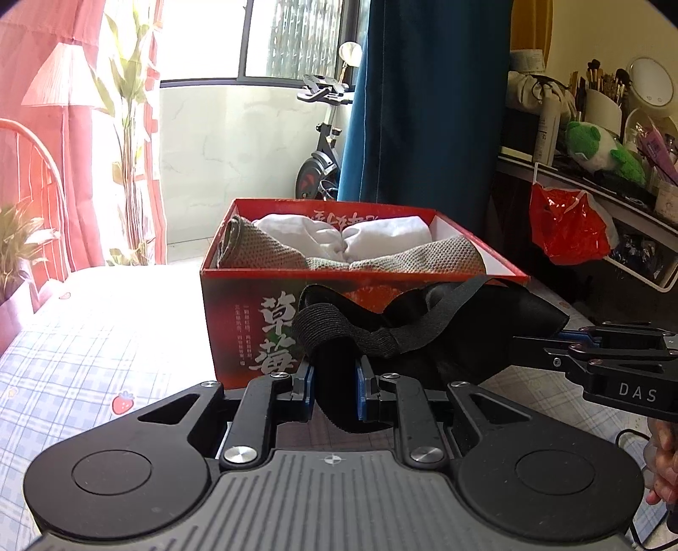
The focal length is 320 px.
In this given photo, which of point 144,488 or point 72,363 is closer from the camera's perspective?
point 144,488

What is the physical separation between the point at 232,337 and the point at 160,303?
0.722ft

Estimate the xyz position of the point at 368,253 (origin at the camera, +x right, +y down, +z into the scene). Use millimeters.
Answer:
(43, -41, 391)

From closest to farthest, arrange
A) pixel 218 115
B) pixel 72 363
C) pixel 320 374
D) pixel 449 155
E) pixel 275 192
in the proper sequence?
pixel 320 374, pixel 72 363, pixel 449 155, pixel 218 115, pixel 275 192

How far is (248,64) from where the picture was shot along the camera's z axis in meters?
1.66

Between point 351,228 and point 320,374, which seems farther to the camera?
point 351,228

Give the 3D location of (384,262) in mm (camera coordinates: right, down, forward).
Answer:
(51, -24, 315)

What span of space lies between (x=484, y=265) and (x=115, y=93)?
0.80 meters

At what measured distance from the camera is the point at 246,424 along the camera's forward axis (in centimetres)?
7.2

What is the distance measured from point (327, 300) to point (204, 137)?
1.92 meters

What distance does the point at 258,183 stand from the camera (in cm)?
198.7

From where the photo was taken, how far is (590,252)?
38.8 centimetres

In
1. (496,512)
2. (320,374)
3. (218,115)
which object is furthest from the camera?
(218,115)

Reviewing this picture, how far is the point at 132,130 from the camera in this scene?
622 mm

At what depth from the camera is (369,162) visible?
510mm

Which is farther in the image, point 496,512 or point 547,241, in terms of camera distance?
point 547,241

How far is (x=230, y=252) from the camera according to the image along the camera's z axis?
0.804 ft

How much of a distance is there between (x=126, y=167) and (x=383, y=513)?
33.87 inches

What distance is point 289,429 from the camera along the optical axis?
256 millimetres

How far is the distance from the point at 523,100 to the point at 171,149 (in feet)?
5.91

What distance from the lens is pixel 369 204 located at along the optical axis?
448 millimetres

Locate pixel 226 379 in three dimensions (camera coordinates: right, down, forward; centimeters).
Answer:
(-10.0, 8.6, 27.5)

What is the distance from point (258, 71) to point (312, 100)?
78.5cm
